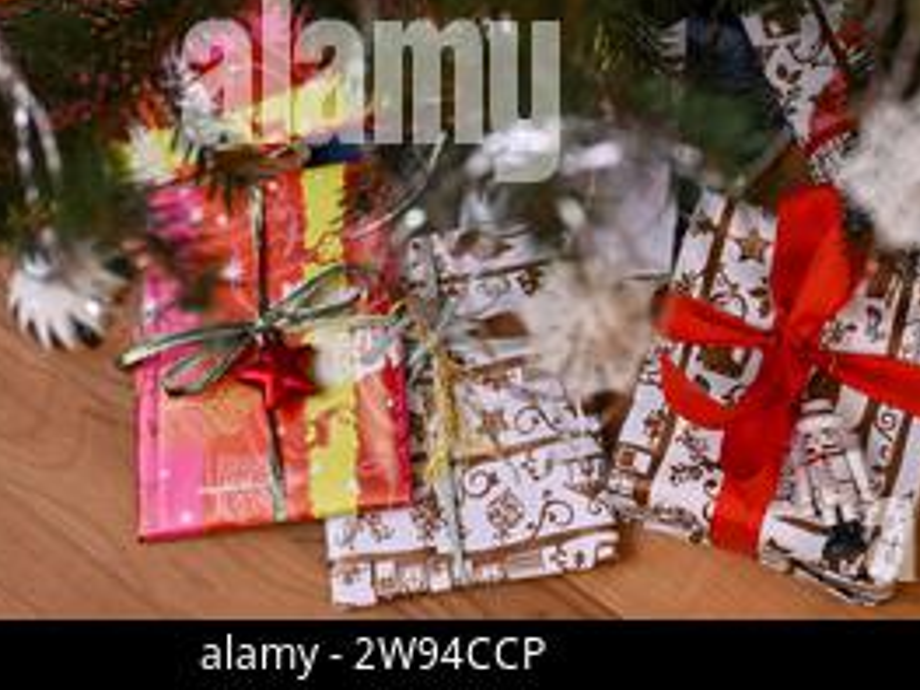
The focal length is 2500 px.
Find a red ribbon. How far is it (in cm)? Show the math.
Pixel: (785, 362)
Edge pixels: (718, 544), (841, 197)
Span in pixels = √((841 − 718)² + (544 − 197)²) = 368 px
Real span ≈ 17.4 cm
Depth = focal length × real span / span in pixels = 2500 × 17.4 / 368 = 118.2 cm
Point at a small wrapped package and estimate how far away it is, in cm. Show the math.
Pixel: (792, 397)
Edge pixels: (778, 569), (813, 187)
Span in pixels = √((813 − 778)² + (569 − 187)²) = 384 px
Real span ≈ 18.3 cm
Depth = focal length × real span / span in pixels = 2500 × 18.3 / 384 = 119.1 cm
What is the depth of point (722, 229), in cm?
121.9
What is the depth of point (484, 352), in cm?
123.7
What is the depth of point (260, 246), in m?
1.247
